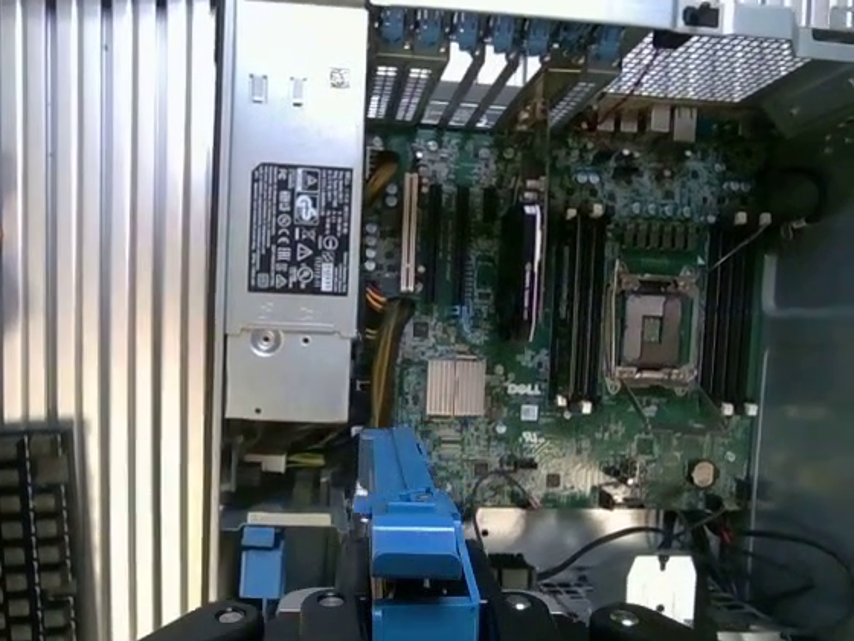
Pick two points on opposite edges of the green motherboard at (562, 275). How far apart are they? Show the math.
Physical span ≈ 29.1 cm
Edge pixels: (560, 506), (564, 133)
Apparent span = √((564 − 560)² + (506 − 133)²) = 373 px
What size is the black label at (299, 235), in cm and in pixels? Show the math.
Physical span ≈ 6.3 cm
Edge pixels: (298, 294), (302, 167)
Apparent span = √((302 − 298)² + (294 − 167)²) = 127 px
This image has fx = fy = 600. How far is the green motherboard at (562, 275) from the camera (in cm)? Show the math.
Distance = focal length × physical span ÷ apparent span = 600 × 29.1 ÷ 373 = 46.8 cm
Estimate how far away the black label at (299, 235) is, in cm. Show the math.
Distance = focal length × physical span ÷ apparent span = 600 × 6.3 ÷ 127 = 29.8 cm
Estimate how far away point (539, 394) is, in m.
0.470
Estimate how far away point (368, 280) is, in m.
0.435
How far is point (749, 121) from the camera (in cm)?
45.2
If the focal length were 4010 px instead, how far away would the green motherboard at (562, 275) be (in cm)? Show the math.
Distance = focal length × physical span ÷ apparent span = 4010 × 29.1 ÷ 373 = 312.8 cm
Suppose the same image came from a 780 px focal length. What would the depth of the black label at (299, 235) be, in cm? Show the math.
Distance = focal length × physical span ÷ apparent span = 780 × 6.3 ÷ 127 = 38.7 cm
